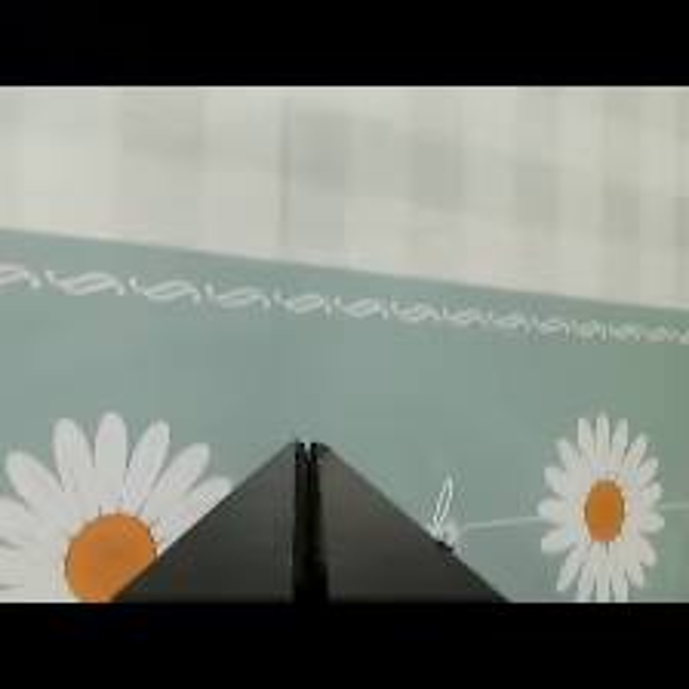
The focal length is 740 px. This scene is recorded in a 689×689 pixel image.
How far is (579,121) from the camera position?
0.473m

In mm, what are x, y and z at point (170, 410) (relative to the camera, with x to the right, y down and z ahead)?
(-66, 24, 325)

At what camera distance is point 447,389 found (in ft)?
1.336

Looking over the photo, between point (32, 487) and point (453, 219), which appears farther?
point (453, 219)

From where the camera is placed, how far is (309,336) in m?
0.363

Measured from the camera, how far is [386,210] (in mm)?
390

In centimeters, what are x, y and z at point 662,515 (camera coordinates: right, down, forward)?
(23.2, 10.8, 50.1)

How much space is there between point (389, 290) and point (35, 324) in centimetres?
17.8

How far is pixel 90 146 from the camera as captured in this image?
0.312 metres

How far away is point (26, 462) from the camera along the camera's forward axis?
29.2cm

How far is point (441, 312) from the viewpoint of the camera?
0.408 m

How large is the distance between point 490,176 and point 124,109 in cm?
21.5

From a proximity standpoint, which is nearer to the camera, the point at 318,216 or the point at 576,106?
the point at 318,216

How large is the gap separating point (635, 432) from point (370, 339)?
0.720 ft

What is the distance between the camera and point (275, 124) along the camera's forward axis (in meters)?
0.358

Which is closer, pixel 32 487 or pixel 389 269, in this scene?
pixel 32 487

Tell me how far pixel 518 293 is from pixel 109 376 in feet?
0.810

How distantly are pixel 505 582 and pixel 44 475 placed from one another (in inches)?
10.38

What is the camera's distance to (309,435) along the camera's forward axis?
1.182ft

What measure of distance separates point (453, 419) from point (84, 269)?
8.32 inches

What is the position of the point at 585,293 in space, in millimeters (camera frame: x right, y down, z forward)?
(169, -40, 470)
